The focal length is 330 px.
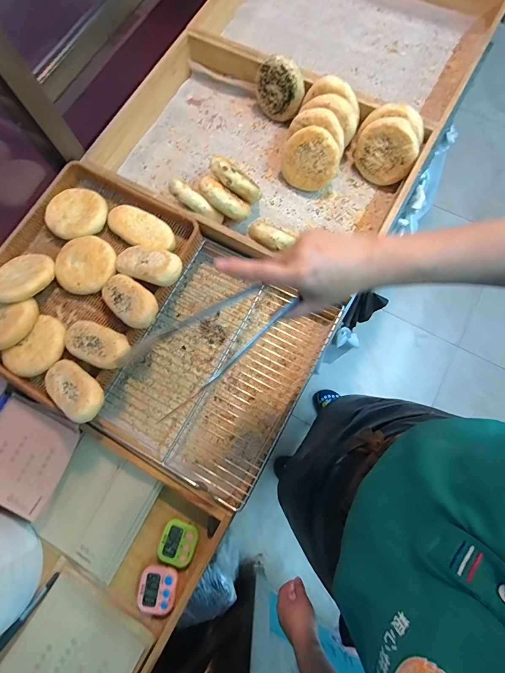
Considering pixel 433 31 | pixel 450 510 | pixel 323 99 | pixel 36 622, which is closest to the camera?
pixel 450 510

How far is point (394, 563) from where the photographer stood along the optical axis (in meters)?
0.251

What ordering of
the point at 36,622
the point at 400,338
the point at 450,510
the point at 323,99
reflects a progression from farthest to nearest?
1. the point at 400,338
2. the point at 323,99
3. the point at 36,622
4. the point at 450,510

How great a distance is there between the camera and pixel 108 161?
74.1cm

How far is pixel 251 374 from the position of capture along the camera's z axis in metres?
0.619

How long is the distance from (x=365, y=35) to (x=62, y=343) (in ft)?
3.345

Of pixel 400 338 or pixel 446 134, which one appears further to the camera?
pixel 400 338

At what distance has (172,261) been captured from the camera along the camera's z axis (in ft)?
1.794

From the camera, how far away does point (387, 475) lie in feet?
1.142

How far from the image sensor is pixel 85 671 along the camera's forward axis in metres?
0.504

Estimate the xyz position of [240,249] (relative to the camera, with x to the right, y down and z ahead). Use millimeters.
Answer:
(-23, -167, 637)

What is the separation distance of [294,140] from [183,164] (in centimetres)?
25.9

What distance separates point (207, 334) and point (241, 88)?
61.0 centimetres

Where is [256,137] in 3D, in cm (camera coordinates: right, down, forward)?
(1.0, -45.8, 76.5)

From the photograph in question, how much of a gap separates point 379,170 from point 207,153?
379 mm

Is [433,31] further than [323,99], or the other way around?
[433,31]

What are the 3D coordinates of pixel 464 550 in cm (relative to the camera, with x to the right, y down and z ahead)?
(13.5, 13.6, 21.1)

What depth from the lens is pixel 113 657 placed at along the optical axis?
0.516 m

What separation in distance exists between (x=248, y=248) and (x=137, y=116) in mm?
450

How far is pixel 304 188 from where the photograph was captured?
701 mm

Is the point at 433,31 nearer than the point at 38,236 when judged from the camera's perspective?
No

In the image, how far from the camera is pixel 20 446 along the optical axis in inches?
22.40

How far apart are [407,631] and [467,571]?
0.175 ft
